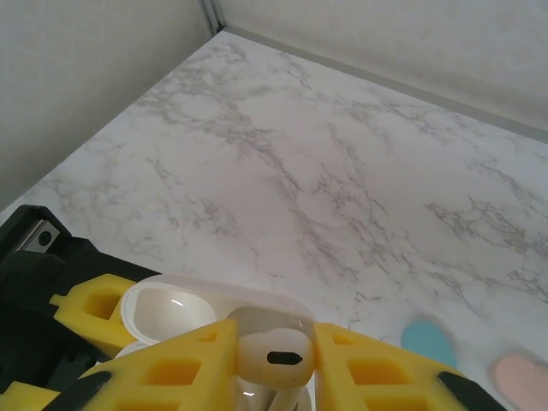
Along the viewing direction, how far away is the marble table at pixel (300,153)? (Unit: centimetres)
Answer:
51.0 centimetres.
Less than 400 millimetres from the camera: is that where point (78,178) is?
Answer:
No.
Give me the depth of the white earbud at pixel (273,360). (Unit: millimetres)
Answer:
Roughly 86 millimetres.
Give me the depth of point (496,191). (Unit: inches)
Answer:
Its depth is about 16.6 inches.
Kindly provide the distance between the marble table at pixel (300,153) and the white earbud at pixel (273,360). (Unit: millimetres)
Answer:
442 millimetres or so.
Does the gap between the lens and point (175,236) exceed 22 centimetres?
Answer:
Yes.
